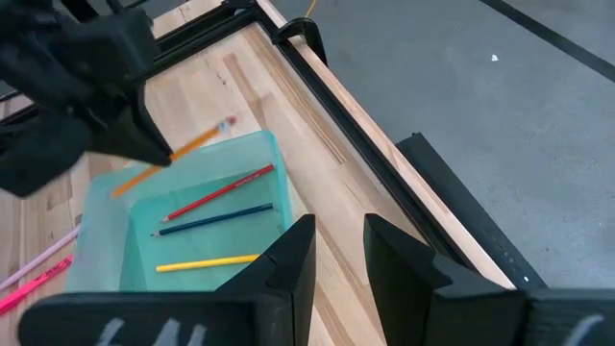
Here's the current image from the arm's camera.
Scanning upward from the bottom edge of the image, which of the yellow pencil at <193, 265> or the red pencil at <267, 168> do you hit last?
The red pencil
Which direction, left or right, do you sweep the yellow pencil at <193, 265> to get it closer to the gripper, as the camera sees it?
Right
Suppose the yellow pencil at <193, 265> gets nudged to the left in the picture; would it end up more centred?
No
